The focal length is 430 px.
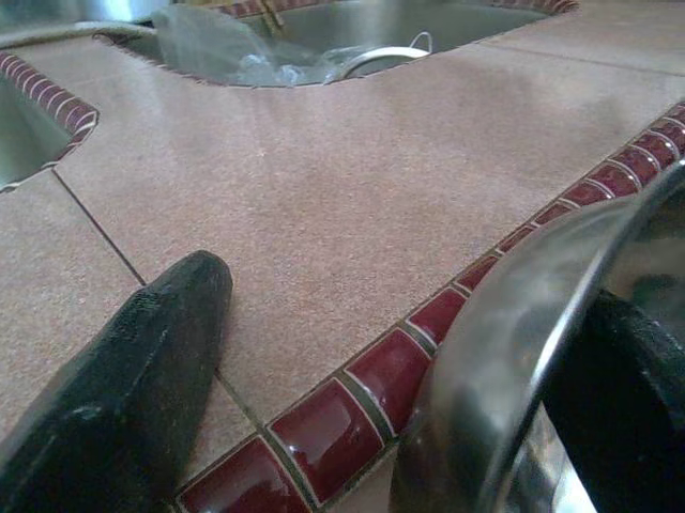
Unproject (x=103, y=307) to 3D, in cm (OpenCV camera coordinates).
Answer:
(-5.9, 1.4, 10.7)

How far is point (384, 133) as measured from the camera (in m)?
0.176

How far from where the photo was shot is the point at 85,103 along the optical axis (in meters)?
0.232

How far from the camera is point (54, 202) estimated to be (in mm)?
146

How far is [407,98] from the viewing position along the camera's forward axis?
0.205m

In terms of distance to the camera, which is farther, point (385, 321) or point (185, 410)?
point (385, 321)

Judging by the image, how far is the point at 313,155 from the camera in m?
0.163

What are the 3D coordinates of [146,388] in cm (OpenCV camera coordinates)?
(-2.8, 2.0, 6.2)

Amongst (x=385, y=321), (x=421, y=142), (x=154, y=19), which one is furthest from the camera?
(x=154, y=19)

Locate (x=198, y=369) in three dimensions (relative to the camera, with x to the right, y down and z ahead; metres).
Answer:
(-0.027, 0.023, 0.082)

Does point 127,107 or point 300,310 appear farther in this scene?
point 127,107

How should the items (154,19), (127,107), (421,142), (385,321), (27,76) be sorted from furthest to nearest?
(154,19) > (27,76) > (127,107) > (421,142) > (385,321)

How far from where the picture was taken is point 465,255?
0.115m

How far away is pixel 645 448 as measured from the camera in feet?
0.205

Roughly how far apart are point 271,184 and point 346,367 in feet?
0.257

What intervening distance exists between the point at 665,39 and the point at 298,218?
0.286 meters

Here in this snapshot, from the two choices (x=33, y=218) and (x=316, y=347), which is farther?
(x=33, y=218)

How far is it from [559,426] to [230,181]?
0.122 metres

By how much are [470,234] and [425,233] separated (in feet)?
0.041

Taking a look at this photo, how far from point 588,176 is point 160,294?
0.138m

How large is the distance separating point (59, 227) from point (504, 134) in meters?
0.162

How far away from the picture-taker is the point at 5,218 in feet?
0.460

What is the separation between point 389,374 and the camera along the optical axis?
9.0cm
